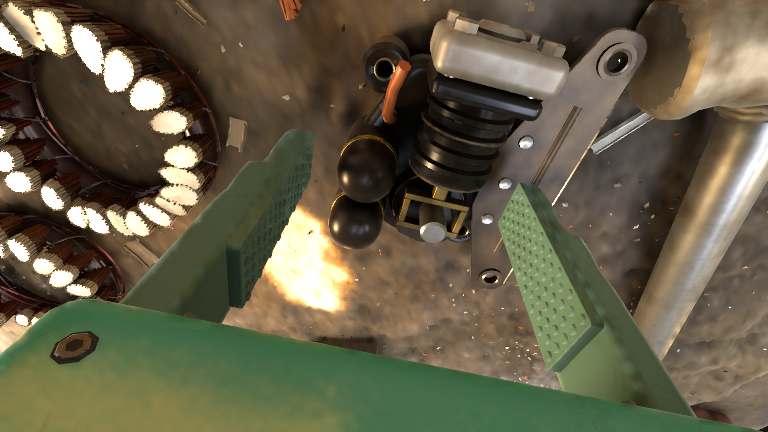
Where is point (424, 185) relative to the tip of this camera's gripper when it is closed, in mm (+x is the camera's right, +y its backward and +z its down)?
(8, -21, 2)

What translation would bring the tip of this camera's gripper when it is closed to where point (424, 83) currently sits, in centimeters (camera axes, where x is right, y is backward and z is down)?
(0.5, -0.1, -4.0)

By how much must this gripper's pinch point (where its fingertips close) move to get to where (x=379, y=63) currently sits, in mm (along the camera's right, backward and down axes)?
(-14, -8, -52)

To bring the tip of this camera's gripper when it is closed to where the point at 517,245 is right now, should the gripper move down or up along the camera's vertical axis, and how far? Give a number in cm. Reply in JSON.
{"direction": "down", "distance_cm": 2.8}

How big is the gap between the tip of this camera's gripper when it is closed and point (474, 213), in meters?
0.051

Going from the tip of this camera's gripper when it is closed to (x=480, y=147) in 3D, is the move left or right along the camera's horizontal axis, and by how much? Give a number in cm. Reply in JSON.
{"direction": "right", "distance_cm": 2.3}

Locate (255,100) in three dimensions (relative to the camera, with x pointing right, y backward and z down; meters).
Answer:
(-0.068, -0.180, -0.061)

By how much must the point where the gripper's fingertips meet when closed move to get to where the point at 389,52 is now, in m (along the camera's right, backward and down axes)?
(-0.010, 0.005, -0.051)

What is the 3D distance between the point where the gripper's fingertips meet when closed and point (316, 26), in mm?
86

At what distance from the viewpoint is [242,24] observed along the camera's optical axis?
0.160 m

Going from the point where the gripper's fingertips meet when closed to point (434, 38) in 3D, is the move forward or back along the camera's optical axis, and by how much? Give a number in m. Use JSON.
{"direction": "back", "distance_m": 0.026}

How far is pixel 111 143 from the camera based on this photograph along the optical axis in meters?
0.199

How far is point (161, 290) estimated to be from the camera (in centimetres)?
6.2

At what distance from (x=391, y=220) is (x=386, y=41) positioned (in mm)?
89

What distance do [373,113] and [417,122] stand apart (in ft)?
0.068

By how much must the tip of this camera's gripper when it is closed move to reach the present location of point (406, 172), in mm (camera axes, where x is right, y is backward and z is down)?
(-1, -24, -5)

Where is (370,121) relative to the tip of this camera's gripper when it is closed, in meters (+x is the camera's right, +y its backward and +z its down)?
(-0.018, -0.013, -0.027)

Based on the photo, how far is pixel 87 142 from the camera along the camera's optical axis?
201 mm

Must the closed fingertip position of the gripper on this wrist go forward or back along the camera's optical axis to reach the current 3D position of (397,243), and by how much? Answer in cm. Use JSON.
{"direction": "forward", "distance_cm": 8.3}

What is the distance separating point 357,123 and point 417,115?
0.100ft
